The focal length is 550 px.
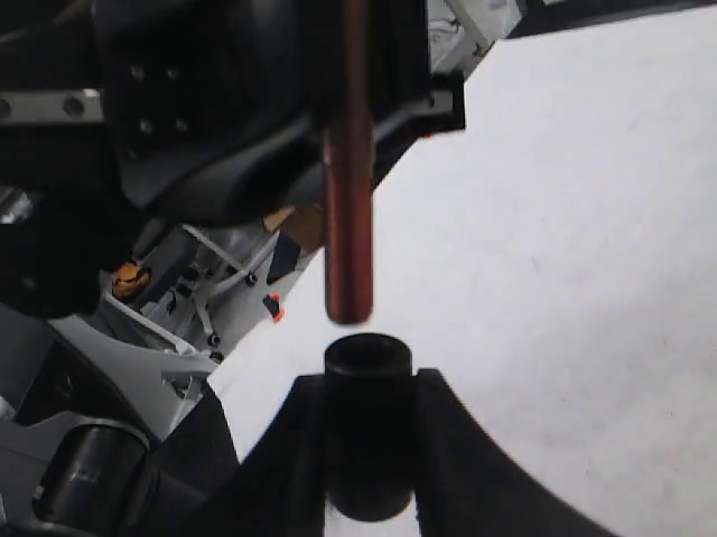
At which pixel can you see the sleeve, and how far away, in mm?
(368, 430), 101 mm

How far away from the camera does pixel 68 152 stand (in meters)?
0.154

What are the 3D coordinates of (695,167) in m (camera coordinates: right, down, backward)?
(0.232, -0.054, -0.383)

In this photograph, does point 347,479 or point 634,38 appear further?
point 634,38

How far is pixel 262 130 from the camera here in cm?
11.8

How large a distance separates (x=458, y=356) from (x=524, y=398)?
72 millimetres

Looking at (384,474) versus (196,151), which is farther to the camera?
(196,151)

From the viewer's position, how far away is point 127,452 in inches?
16.23

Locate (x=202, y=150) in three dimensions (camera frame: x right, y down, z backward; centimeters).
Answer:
(-3.8, -2.2, -12.9)

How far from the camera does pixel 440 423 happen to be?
0.298 ft

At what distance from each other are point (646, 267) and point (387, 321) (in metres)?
0.230

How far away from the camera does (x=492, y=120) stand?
61.4 centimetres

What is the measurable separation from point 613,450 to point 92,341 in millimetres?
798

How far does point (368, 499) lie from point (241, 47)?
9.4cm

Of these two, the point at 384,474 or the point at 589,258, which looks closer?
the point at 384,474

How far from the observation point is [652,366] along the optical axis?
31.5cm

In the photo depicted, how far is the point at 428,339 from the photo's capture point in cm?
45.7

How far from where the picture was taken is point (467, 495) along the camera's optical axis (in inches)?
2.88
